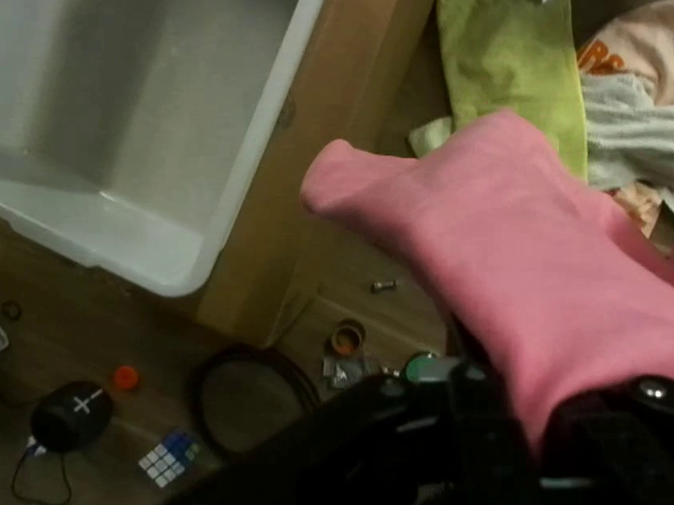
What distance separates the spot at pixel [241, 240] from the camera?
57.6cm

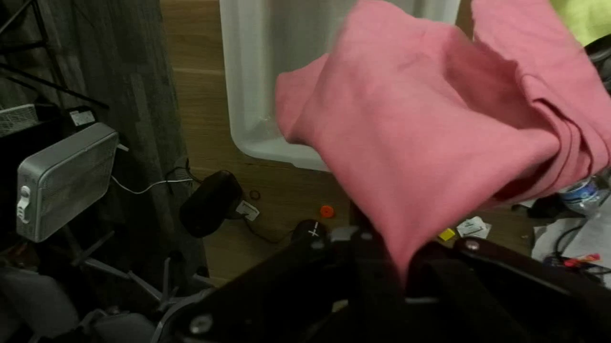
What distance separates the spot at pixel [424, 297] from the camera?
10.2cm

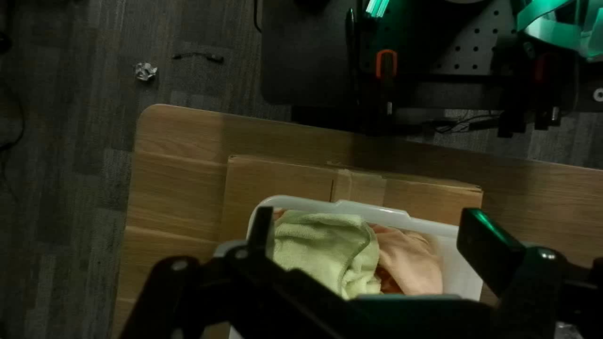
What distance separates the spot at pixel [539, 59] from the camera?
48.6cm

